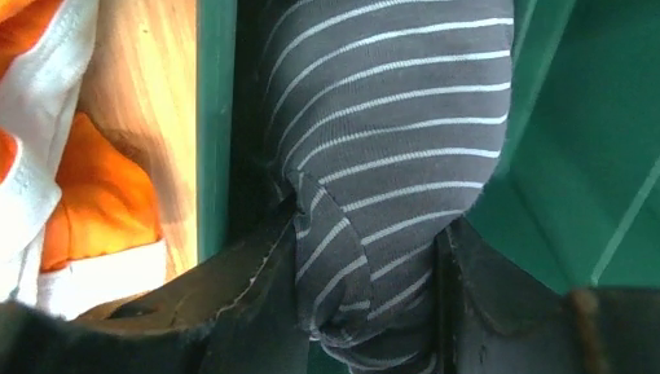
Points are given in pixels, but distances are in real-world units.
The spot at pixel x=372, y=364 and the spot at pixel x=445, y=110 are 5.4 centimeters apart.
In camera coordinates, the spot at pixel x=271, y=73 has a depth of 12.0 centimeters.
Between the spot at pixel x=400, y=363 and the spot at pixel x=396, y=329, the distance is 0.8 centimeters.
The depth of the spot at pixel x=445, y=110 is 10.9 centimeters.
The z-distance from the camera to the spot at pixel x=315, y=241 is 11.3 centimeters.
